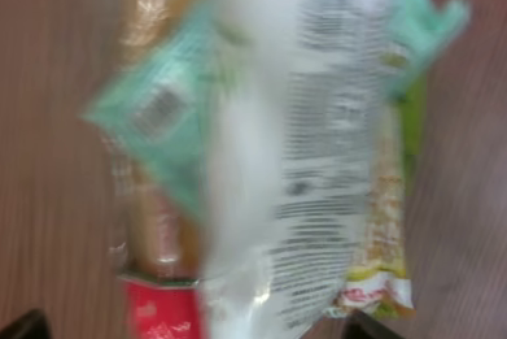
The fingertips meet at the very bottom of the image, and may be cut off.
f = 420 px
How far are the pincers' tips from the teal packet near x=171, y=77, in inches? roughly 4.2 in
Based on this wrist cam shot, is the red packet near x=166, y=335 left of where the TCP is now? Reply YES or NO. YES
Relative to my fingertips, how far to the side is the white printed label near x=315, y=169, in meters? 0.042 m to the right
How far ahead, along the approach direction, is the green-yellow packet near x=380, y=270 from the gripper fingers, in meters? roughly 0.083 m
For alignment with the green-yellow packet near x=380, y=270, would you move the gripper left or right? right
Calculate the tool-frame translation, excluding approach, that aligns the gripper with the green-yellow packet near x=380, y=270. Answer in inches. 3.3 in to the right and 1.8 in down
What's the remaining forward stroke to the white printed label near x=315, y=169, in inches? roughly 2.5 in
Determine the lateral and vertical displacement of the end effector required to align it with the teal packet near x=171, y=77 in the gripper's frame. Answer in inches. 0.4 in to the left and 1.5 in up
